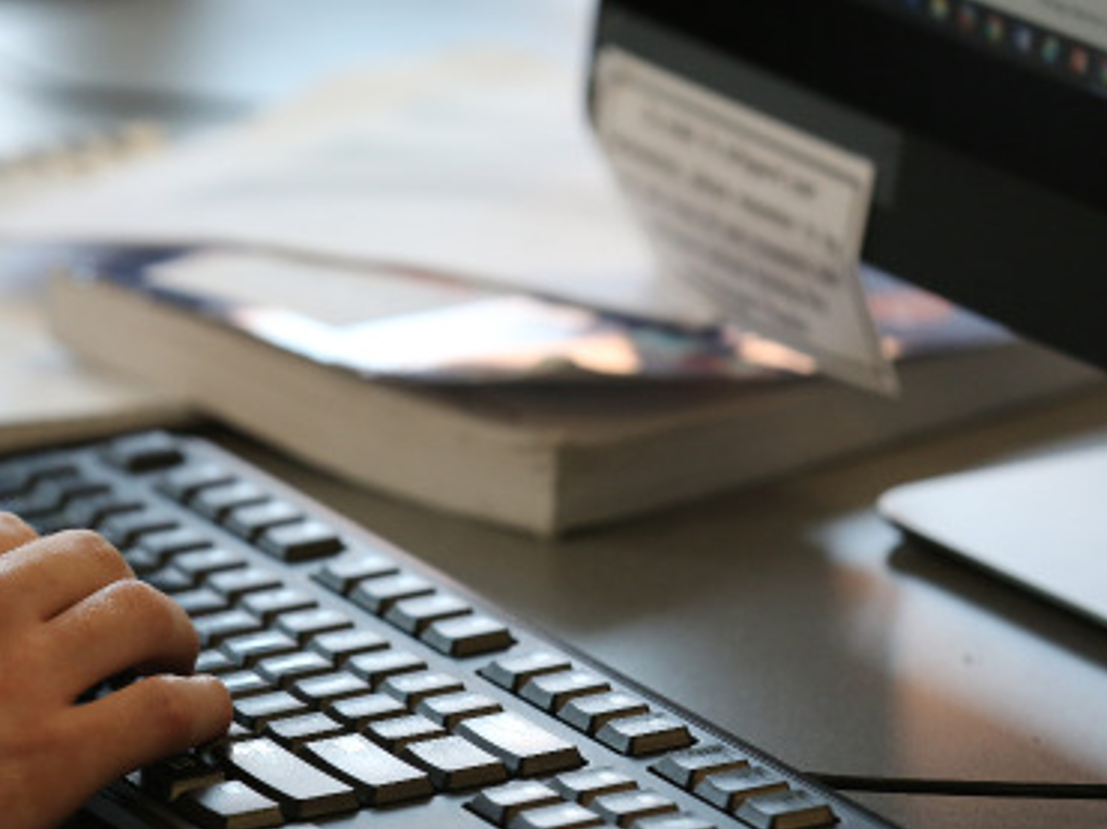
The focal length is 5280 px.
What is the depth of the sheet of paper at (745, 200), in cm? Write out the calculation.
Endpoints: (604, 46), (897, 393)
Real span ~ 12.5 cm
Apparent span = sqrt((897 - 604)**2 + (393 - 46)**2) = 454 px
Distance = focal length * real span / apparent span = 5280 * 12.5 / 454 = 145.4 cm
